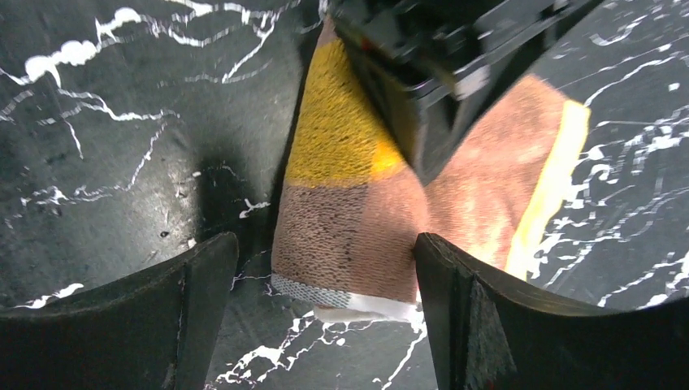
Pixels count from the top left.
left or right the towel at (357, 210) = right
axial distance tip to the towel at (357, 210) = 0.6 centimeters
